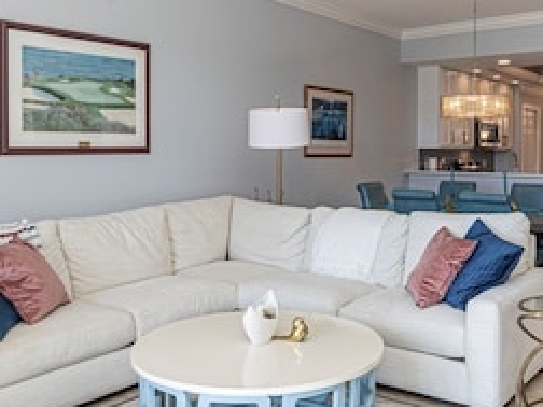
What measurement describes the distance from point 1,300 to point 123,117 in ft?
5.48

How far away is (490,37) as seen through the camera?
6431 millimetres

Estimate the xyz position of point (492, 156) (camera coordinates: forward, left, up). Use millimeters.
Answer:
(8389, -2977, 646)

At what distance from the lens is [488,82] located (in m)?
8.25

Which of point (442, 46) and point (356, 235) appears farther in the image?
point (442, 46)

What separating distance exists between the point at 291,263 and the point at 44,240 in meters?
1.58

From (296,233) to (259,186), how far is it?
46.7 inches

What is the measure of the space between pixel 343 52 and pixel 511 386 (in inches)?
159

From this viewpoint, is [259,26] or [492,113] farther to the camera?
[492,113]

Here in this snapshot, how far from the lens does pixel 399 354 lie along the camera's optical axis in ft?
10.8

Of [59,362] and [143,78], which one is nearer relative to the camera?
[59,362]

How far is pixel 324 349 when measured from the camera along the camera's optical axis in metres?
2.67

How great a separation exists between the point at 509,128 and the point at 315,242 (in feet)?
18.2

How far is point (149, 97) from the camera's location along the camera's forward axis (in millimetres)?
4519

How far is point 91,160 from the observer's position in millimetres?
4240

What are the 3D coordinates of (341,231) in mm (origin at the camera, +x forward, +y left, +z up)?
(4184, -468, -172)

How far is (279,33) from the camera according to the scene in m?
5.57

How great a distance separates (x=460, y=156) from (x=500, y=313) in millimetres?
5148

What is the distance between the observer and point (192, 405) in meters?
2.81

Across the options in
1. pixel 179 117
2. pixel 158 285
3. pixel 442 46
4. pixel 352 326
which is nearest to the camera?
pixel 352 326

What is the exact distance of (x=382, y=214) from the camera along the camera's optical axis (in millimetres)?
4092

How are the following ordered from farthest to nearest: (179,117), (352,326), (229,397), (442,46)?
(442,46), (179,117), (352,326), (229,397)

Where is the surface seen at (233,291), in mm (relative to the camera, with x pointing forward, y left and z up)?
(3921, 209, -514)
